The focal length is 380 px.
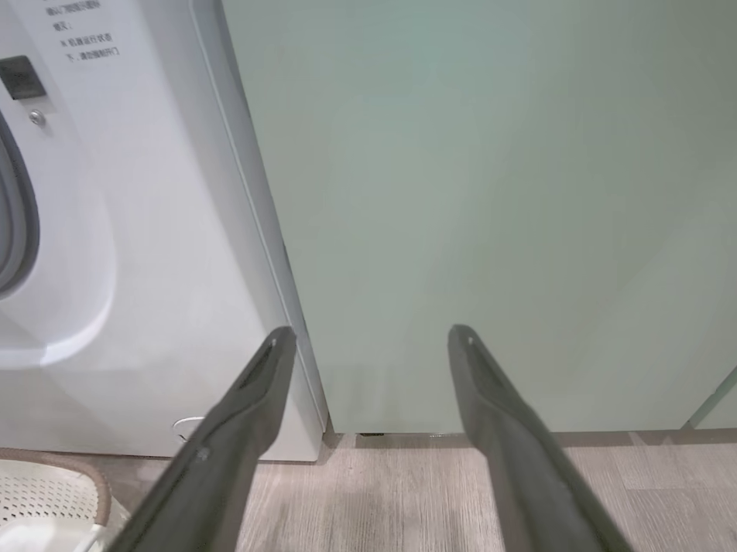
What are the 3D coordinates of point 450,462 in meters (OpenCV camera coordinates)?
(0.120, 0.272, 0.527)

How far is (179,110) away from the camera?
228mm

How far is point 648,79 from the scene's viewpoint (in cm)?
21.8

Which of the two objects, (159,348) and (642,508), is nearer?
(159,348)

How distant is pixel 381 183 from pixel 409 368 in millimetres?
204

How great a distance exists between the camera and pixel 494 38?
0.688 ft

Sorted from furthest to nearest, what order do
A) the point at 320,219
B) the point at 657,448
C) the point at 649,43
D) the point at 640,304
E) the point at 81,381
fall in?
the point at 657,448 > the point at 81,381 > the point at 640,304 > the point at 320,219 > the point at 649,43

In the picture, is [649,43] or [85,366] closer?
[649,43]

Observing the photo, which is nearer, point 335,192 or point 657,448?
point 335,192

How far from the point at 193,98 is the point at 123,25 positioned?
0.04m

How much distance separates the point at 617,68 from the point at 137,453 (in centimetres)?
67.8

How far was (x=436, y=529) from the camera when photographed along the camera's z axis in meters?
0.46

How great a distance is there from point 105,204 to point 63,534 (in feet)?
1.68

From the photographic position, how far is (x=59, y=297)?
1.164ft

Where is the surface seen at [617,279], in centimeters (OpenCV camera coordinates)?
(20.4, 0.3, 30.7)

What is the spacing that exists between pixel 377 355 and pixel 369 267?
0.11 metres

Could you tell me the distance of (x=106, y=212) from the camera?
26.8 cm

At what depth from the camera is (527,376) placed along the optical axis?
39.0 cm

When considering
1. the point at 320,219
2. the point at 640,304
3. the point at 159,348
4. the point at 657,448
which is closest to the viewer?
the point at 320,219

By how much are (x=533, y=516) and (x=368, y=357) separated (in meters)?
0.32

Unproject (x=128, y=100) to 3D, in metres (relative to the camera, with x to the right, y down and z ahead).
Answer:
(-0.137, -0.100, 0.221)

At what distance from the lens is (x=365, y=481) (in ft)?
1.69

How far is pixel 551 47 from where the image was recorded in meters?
0.21
